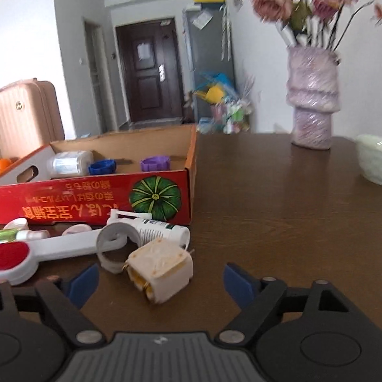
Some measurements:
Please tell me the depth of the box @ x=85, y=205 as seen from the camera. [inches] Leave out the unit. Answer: 11.4
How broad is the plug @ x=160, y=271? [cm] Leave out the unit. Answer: 5.4
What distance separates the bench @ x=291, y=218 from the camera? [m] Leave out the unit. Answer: 0.270
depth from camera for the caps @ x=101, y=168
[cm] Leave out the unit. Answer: 43.8
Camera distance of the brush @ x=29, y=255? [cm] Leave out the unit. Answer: 23.0
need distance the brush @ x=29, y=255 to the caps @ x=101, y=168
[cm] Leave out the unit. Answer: 24.5
